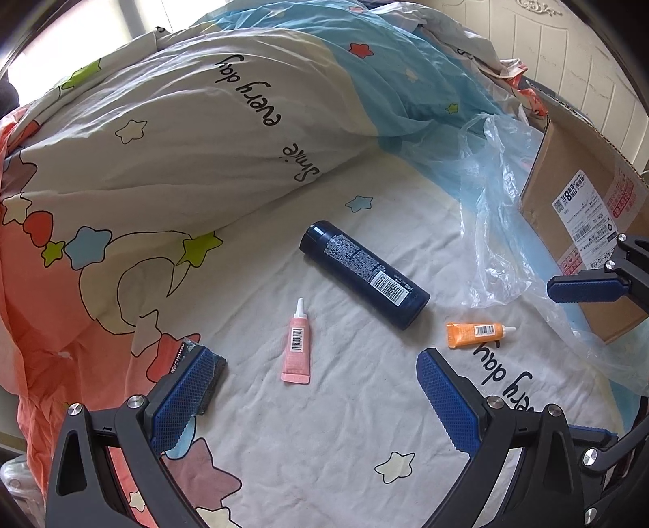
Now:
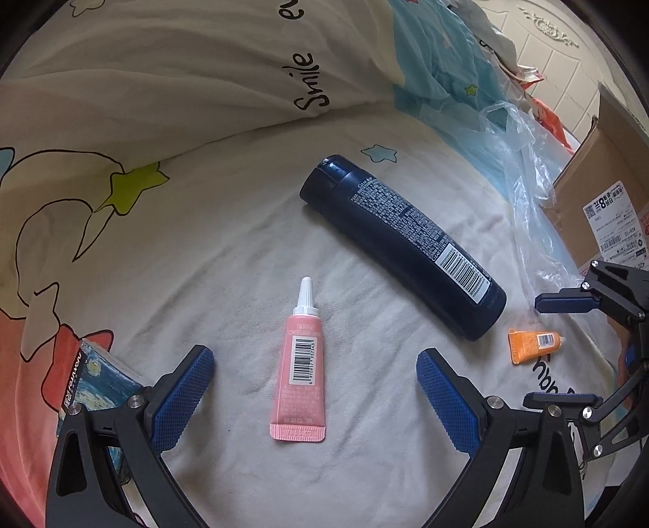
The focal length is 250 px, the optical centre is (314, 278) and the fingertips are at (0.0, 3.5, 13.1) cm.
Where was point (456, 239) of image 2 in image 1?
[404, 262]
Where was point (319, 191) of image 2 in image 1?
[308, 247]
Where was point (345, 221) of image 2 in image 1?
[325, 263]
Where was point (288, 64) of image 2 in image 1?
[281, 156]
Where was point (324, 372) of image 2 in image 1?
[310, 346]
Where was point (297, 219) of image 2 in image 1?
[300, 264]
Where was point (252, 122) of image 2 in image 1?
[269, 198]
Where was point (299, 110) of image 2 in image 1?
[298, 182]
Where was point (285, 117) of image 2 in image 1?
[291, 189]
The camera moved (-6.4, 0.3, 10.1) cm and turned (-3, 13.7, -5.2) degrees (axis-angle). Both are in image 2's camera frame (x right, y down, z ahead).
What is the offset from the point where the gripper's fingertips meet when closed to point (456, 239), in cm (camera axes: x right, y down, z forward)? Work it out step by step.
In image 1: (404, 262)
Lens distortion: too large to triangulate
Depth by eye ≈ 15.7 cm
Right of the camera ≈ 10.1 cm
Down from the camera ≈ -2.8 cm
Offset = (right, down, depth) − fingertips = (10.1, -2.8, 15.7) − (0.0, 3.5, 13.1) = (10.1, -6.3, 2.6) cm
Between the fingers? no
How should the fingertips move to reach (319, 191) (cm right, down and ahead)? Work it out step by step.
In image 1: (308, 247)
Lens distortion: small
Corrected for the turn = (308, 247) rotated by (3, -13.7, 5.2) degrees = (250, 229)
Disparity in x = 250 − 319 = -69 px
Pixels from centre = 250 − 314 = -64 px
Depth = (focal length × move right − pixels from centre × move ahead) / disparity = (250 × (-6.4) − (-64) × 10.1) / (-69) = (-1600 − (-646.4)) / (-69) = -953.6 / (-69) = 13.8 cm
Right of the camera ≈ 0.2 cm
Down from the camera ≈ -5.0 cm
Offset = (right, down, depth) − fingertips = (0.2, -5.0, 13.8) − (0.0, 3.5, 13.1) = (0.2, -8.5, 0.7) cm
Between the fingers? no
